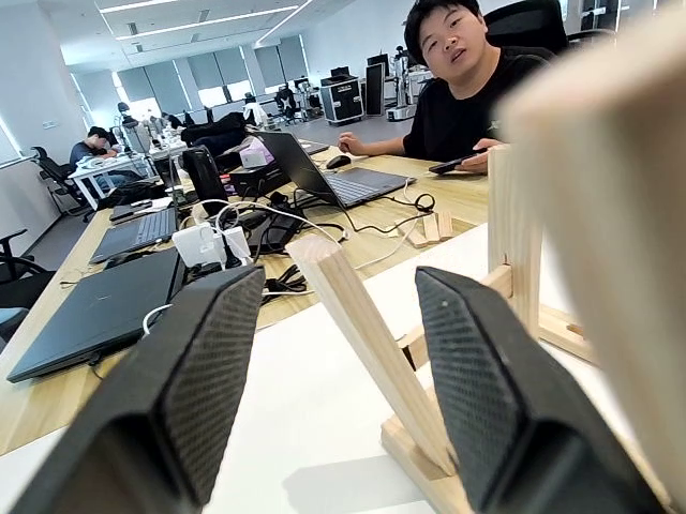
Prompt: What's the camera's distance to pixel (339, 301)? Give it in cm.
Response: 17.2 cm

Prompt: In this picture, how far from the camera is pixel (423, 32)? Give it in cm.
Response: 83.4 cm

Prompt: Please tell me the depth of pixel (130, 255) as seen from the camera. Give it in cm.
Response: 87.9 cm

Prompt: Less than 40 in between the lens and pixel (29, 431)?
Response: Yes

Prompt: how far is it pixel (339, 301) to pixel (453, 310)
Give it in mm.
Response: 100 mm

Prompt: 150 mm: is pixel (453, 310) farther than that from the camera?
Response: No

